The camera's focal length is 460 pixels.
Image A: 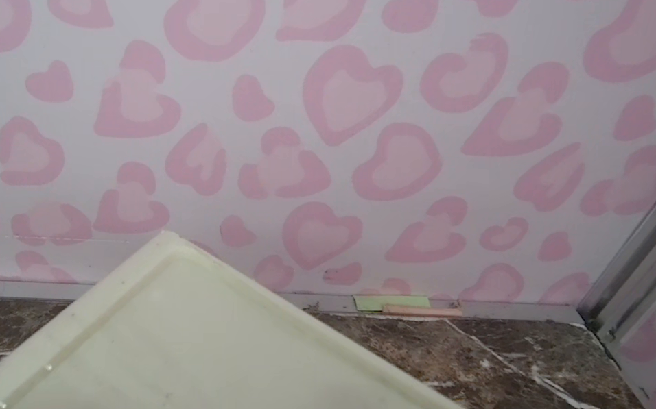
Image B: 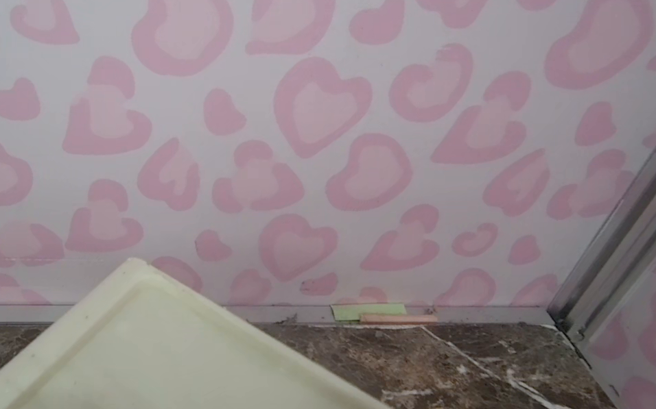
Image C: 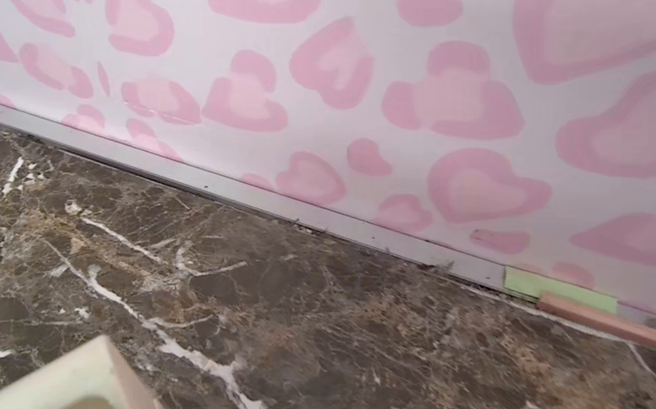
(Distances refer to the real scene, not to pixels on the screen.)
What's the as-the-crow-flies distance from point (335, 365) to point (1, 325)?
Around 25.0 centimeters

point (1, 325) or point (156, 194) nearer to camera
Point (1, 325)

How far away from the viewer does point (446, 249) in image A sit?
Around 48.5 centimeters

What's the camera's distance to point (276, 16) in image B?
Around 32.3 centimeters

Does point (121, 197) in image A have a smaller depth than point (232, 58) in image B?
No

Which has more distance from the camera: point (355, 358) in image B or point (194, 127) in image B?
Point (355, 358) in image B

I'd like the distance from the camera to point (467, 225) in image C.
Around 39.7 centimeters

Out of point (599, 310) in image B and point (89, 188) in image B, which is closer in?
Point (89, 188) in image B

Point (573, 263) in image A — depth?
Around 52.4 centimeters

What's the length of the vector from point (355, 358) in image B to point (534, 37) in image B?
Around 26.9 centimeters

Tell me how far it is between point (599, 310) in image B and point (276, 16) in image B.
Around 42.1 centimeters

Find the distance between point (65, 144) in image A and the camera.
Around 34.1 centimeters

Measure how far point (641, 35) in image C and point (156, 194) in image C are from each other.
Around 31.7 centimeters

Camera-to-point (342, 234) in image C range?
Around 40.8 centimeters

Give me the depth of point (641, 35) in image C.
Around 26.5 centimeters

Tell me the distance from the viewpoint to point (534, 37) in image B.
Around 38.4 centimeters

